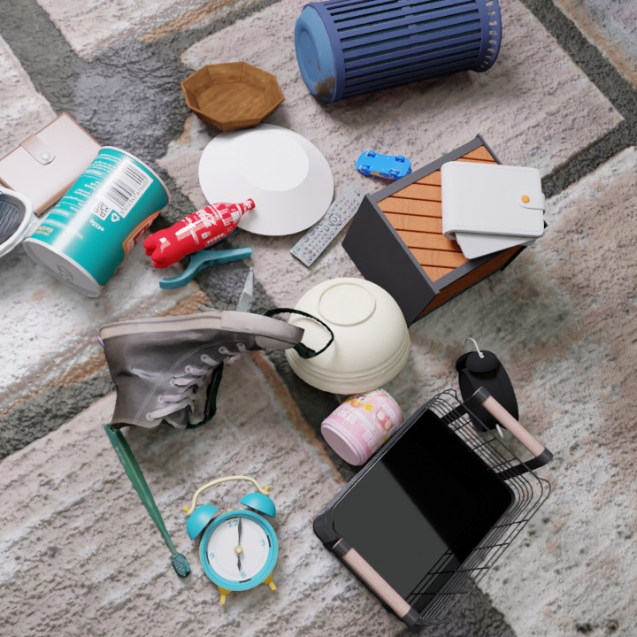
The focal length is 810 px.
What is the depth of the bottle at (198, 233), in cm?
96.3
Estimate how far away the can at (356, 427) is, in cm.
94.0
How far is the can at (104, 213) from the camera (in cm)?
93.7
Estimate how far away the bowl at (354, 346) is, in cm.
94.2
